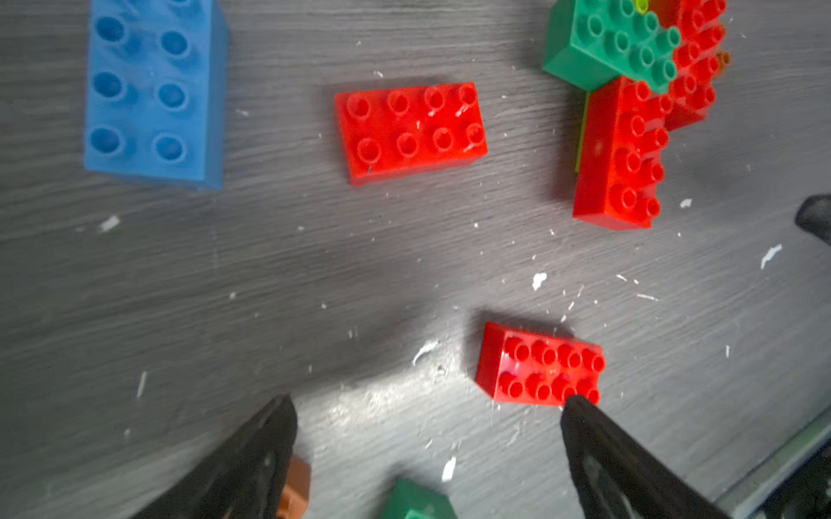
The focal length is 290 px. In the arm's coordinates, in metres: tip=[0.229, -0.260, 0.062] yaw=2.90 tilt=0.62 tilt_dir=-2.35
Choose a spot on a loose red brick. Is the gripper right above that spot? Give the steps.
Loose red brick: pixel (539, 368)
Where the gripper would land: (390, 367)
Gap right in the image: about 0.071 m
Gap up in the image: about -0.003 m
Image right, in the arm's axes = (cos(yaw), sin(yaw)) = (cos(2.90), sin(2.90)) = (-0.971, 0.239)
Image up, in the arm's axes = (-sin(yaw), cos(yaw)) = (-0.239, -0.971)
Move = gap right * image right + gap up * image up = 0.071 * (-0.971, 0.239) + (-0.003) * (-0.239, -0.971) = (-0.068, 0.020) m
New position = tip + move = (0.229, -0.260) + (-0.068, 0.020) = (0.161, -0.240) m
Distance to move = sqrt((-0.068)^2 + 0.020^2) = 0.071 m
Lined up (within 0.02 m)? 0.071 >= 0.02, so no
